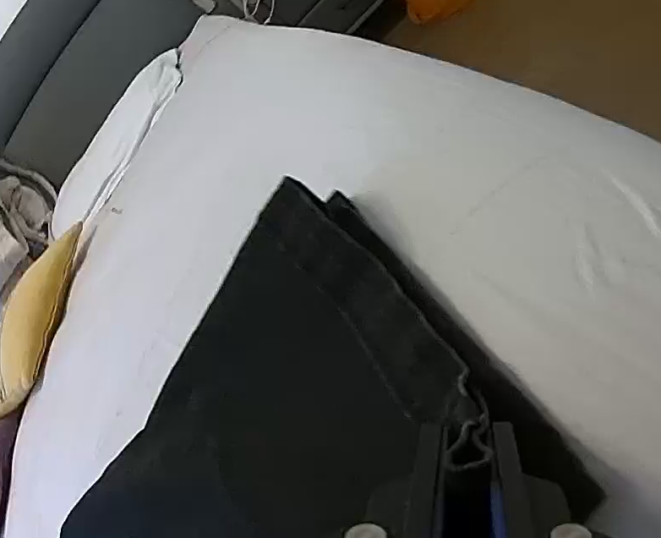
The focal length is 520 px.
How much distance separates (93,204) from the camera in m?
1.528

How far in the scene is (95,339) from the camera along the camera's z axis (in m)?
0.710

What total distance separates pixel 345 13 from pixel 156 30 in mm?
733

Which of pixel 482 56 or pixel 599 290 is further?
pixel 482 56

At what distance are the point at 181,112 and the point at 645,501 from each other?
3.764ft

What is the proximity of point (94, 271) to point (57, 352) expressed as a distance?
0.633 feet

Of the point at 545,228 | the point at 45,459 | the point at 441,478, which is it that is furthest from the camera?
the point at 45,459

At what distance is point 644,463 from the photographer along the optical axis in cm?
13.3

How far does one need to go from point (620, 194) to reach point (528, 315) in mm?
63

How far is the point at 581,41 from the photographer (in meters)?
1.118

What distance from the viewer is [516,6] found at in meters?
1.410

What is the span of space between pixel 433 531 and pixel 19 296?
1379 mm

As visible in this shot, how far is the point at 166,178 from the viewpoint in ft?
2.650

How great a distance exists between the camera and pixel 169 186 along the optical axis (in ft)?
2.493

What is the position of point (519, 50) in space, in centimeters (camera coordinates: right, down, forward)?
(49.2, -61.9, 128.9)

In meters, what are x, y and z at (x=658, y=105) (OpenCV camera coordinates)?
(0.643, -0.351, 0.866)

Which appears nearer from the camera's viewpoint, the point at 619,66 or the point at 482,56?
the point at 619,66

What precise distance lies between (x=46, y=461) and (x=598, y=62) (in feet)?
4.578

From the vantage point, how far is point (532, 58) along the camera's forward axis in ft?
4.037

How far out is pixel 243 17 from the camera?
1.814m

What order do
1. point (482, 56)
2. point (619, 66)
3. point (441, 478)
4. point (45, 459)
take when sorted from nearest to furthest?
point (441, 478)
point (45, 459)
point (619, 66)
point (482, 56)

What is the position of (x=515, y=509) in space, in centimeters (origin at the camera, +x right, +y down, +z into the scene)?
(3.1, 4.3, 8.1)

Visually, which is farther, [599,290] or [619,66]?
[619,66]
